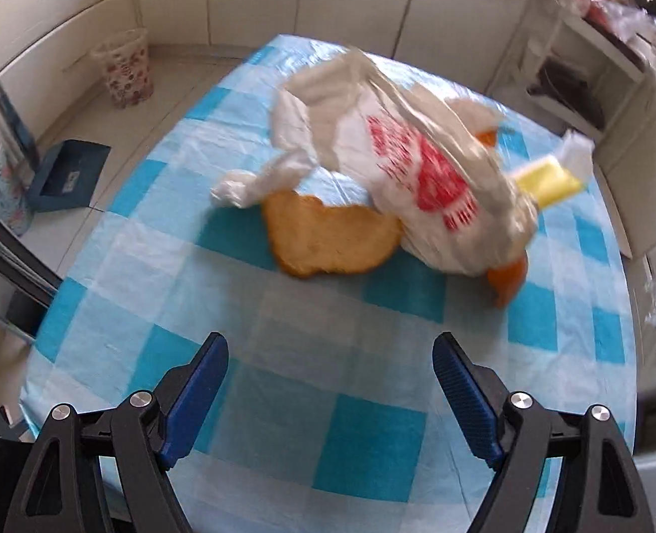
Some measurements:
Question: In three-dimensional space, how far apart are the spot at pixel column 431, row 398 and the spot at pixel column 147, row 167 (meters)?
Answer: roughly 0.25 m

Question: How far back from the lens is the spot at pixel column 228, row 160 (meters)?
Answer: Somewhere near 0.21 m.

Question: How far away does the spot at pixel column 431, row 398 sit from the point where this was shot (meters)?
Answer: 0.16 m, roughly.

Question: What's the depth of the spot at pixel column 385, row 297 in this frame (meters)?
Answer: Depth: 0.18 m.

Question: quick q: the spot at pixel column 333, row 373 farther from cam than the spot at pixel column 221, row 134? Yes or no?
Answer: no

Question: Which object, the spot at pixel column 147, row 167 or the spot at pixel column 250, row 68, has more distance to the camera?
Answer: The spot at pixel column 250, row 68, it's more distant.

Question: How far is the spot at pixel column 250, row 68 located from the spot at pixel column 333, row 373 (meters)?
Answer: My estimate is 0.31 m.

